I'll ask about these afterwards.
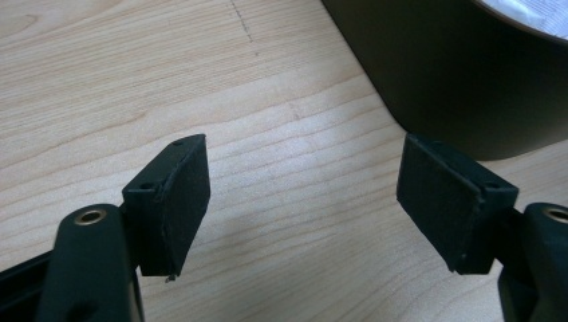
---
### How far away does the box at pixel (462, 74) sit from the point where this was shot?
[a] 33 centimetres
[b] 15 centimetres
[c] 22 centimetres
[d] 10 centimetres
d

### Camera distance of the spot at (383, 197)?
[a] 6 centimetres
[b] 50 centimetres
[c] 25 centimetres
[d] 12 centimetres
d

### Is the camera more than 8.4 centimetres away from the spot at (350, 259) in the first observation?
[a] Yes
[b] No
a

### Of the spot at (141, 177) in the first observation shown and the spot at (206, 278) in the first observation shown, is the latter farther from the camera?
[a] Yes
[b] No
a

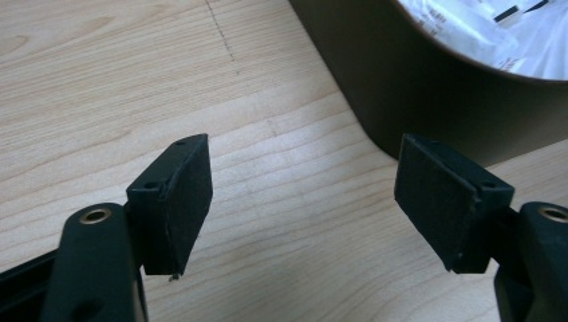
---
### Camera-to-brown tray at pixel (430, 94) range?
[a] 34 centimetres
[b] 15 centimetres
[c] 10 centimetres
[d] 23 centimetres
c

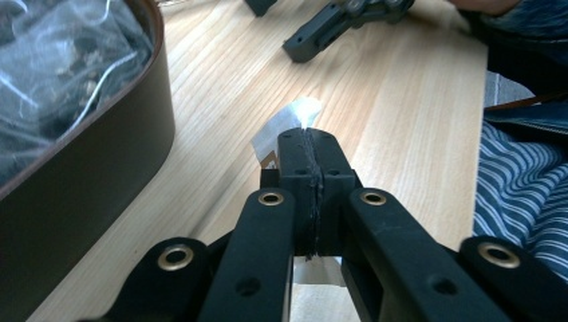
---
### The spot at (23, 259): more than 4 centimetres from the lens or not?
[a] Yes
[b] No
a

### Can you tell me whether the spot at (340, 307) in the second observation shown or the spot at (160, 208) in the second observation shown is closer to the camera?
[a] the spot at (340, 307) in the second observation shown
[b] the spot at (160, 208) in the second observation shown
b

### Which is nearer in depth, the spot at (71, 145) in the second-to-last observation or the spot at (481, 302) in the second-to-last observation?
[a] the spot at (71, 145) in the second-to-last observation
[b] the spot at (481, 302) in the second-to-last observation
b

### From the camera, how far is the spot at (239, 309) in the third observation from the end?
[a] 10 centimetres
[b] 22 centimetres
a

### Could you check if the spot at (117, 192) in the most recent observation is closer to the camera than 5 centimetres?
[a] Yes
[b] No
b

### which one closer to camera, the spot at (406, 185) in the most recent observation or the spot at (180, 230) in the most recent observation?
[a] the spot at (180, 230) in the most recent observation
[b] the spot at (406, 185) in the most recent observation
a

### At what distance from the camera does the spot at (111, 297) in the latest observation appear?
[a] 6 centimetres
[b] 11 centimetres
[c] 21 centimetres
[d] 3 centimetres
b

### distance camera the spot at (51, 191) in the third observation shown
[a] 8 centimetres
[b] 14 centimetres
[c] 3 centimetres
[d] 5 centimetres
a

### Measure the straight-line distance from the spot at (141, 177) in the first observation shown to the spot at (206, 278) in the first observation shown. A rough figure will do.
5 centimetres

